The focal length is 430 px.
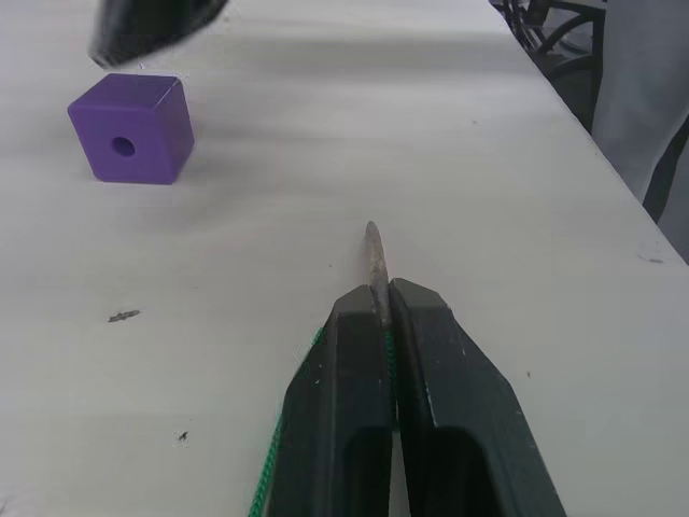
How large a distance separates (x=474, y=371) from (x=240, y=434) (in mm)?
54

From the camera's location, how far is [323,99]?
21.3 cm

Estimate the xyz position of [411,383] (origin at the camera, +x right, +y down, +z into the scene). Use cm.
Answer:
(1.1, 2.0, 6.6)

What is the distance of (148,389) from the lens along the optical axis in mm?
99

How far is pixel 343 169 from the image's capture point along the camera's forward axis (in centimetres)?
16.7

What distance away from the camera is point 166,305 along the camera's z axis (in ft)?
0.382

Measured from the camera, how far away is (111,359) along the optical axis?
104 mm

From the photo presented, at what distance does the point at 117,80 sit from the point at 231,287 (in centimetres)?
9.2

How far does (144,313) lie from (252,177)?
0.069 meters

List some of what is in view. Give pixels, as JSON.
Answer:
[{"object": "needle", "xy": [376, 259]}]

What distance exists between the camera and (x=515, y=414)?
6.0cm

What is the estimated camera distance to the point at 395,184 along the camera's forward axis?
161 millimetres

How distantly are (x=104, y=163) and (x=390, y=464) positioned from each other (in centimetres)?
14.2

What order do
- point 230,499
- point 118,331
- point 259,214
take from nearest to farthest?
1. point 230,499
2. point 118,331
3. point 259,214

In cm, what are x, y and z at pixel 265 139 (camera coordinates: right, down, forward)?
(-3.4, -5.1, 18.3)

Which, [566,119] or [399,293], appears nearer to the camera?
[399,293]

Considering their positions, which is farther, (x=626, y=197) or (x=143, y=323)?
(x=626, y=197)

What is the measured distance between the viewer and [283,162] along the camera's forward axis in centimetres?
17.0
